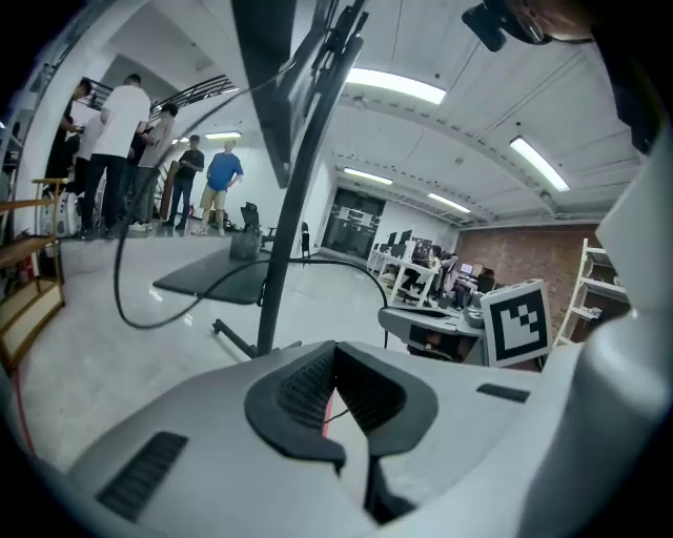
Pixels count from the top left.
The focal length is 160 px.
[request] Quick check: how far is the spot at (327,159) from the spot at (351,339) (meters)? Return JSON.
[reply] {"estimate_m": 3.79}
[request] distance camera the spot at (327,159)
Report lengths in meters. Return JSON.
[reply] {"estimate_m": 3.35}
[request] Guess how far the spot at (329,142) is from the lens. Report lengths in meters. Return JSON.
[reply] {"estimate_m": 3.08}
[request] Is the spot at (351,339) at less than 0.8 m from the camera? Return JSON.
[reply] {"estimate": false}
[request] Need depth of the spot at (348,332) from the camera. Report lengths in meters. Return JSON.
[reply] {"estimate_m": 1.42}
